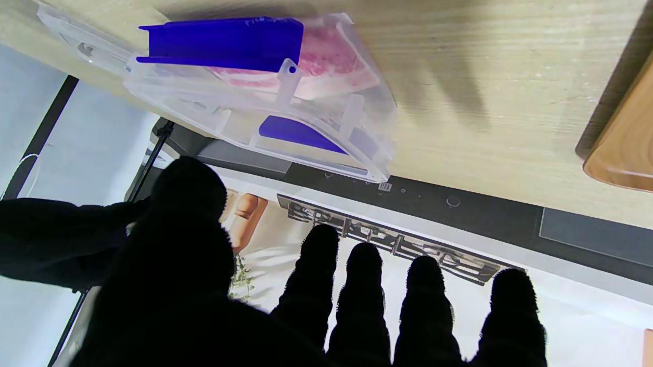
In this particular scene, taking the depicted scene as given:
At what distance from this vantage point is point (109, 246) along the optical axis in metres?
0.22

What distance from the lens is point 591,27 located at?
0.373ft

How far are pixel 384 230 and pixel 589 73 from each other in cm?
43.9

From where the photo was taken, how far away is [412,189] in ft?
1.82

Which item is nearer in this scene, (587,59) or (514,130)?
(587,59)

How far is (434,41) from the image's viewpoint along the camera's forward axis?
0.508 ft

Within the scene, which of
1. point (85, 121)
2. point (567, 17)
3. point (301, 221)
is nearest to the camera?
point (567, 17)

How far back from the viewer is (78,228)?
0.22 m

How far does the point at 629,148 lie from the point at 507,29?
0.415 feet

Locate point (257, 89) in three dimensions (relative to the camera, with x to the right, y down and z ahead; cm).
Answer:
(-3.9, -5.4, 16.4)

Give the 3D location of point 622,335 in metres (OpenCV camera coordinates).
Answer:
(0.384, 0.198, 0.348)

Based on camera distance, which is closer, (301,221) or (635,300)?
(635,300)

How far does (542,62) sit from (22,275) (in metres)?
0.38

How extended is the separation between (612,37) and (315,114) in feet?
0.44

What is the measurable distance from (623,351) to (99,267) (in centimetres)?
59.2

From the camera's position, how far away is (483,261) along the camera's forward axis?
0.46m

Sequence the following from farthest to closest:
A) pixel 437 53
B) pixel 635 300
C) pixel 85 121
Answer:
pixel 85 121, pixel 635 300, pixel 437 53

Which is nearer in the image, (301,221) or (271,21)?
(271,21)

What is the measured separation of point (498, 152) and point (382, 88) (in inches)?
5.55

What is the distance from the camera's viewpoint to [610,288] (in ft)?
1.21

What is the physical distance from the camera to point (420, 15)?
141 mm

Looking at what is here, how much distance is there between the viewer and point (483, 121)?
0.23 meters

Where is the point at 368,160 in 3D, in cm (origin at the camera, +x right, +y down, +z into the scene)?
(3.0, -1.6, 19.9)
